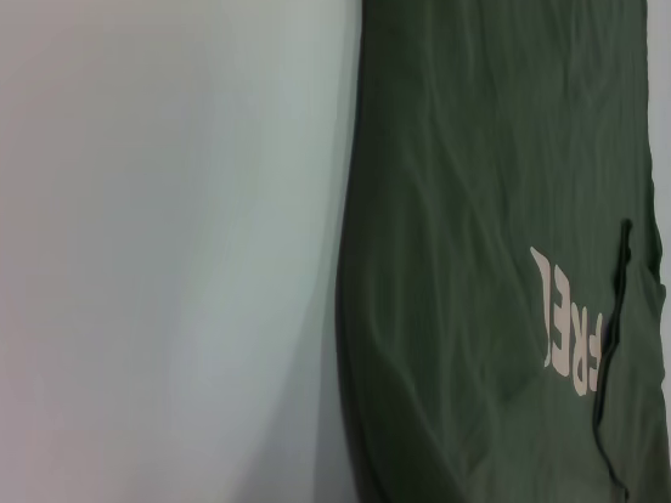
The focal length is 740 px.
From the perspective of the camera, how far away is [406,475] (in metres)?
0.191

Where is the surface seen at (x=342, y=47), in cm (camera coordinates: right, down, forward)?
(0.2, -5.4, 19.9)

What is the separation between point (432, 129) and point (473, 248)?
0.048 meters

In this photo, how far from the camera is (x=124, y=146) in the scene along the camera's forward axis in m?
0.129

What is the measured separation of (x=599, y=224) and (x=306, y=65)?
325mm

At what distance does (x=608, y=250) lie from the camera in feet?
1.560

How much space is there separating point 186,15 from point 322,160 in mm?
53

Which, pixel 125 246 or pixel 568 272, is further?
pixel 568 272

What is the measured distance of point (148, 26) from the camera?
0.136 meters

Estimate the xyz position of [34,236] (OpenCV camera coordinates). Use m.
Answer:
(-0.045, -0.002, 0.112)

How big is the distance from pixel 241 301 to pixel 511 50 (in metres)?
0.211

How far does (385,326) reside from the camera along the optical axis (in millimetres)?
191

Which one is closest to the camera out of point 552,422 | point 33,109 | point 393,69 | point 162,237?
point 33,109

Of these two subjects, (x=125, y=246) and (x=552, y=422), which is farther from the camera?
(x=552, y=422)

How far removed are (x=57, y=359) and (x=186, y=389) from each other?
3.0 cm

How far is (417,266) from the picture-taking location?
20.6 cm

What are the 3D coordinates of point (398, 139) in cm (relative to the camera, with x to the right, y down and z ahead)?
(1.7, -3.1, 20.3)

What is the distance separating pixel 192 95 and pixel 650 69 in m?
0.634

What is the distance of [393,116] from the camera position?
0.668 feet

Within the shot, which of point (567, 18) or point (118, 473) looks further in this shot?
point (567, 18)

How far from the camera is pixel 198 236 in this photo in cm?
14.4

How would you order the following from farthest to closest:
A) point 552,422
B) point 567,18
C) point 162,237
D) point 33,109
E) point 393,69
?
point 567,18 → point 552,422 → point 393,69 → point 162,237 → point 33,109

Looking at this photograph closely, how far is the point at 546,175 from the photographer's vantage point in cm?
35.8
